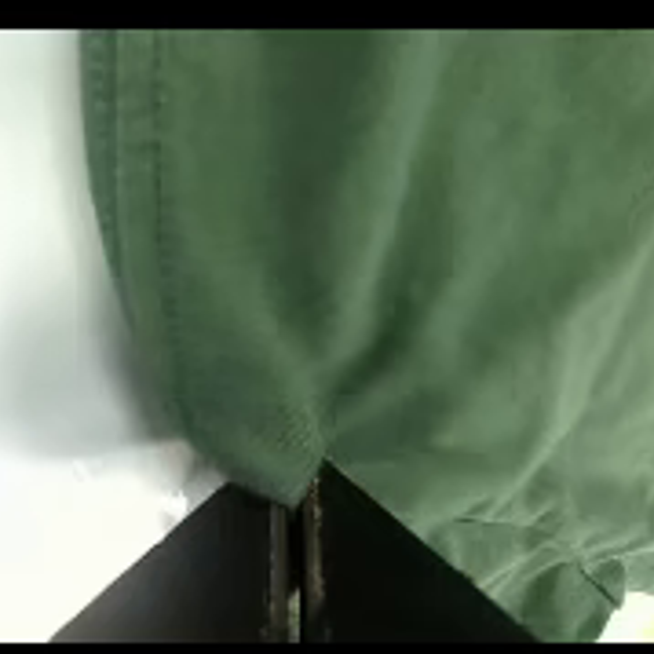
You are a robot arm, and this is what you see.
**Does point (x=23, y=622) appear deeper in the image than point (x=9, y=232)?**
Yes

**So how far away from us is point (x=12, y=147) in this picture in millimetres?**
About 113 mm

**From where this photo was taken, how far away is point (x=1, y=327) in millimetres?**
About 127 mm

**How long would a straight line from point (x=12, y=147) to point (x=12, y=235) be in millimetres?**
About 13 mm

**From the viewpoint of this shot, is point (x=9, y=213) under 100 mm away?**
No

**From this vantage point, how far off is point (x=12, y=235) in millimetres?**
About 120 mm

